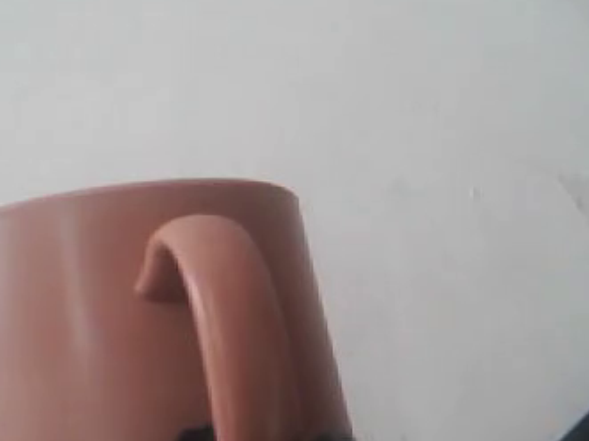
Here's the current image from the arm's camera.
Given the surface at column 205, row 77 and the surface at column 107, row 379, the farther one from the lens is the surface at column 205, row 77.
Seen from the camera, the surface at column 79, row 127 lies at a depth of 0.389 metres.
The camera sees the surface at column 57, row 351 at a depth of 0.121 metres.
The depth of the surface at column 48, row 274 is 0.122 metres.
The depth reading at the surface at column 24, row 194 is 0.359 metres.
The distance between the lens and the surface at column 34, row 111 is 0.392 metres.
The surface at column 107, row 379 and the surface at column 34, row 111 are 0.297 metres apart.
